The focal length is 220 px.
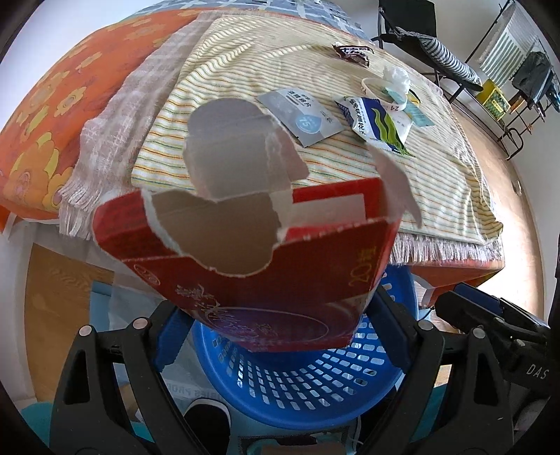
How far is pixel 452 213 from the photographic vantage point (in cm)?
21.1

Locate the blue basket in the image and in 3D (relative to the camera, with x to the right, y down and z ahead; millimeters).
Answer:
(301, 385), at (29, 239, 245)

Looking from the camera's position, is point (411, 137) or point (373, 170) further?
point (411, 137)

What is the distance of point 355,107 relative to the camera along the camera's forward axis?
0.189 m

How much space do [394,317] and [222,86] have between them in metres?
0.240

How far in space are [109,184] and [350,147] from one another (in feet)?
0.728

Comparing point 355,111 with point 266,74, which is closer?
point 355,111

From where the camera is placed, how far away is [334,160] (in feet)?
0.606

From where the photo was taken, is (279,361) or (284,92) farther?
(279,361)

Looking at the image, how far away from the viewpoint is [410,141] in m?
0.231

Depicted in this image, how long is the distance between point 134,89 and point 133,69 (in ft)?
0.280

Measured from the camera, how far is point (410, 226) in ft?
0.590

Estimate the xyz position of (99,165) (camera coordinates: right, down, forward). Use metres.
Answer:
(-0.158, -0.048, 0.133)

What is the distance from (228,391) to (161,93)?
293 millimetres

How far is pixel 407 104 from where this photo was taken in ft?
0.799

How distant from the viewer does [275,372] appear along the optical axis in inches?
12.01

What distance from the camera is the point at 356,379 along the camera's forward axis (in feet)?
0.684

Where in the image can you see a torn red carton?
[258, 258]

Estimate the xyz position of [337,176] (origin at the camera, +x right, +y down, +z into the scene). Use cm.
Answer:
(4.9, -3.8, 17.9)
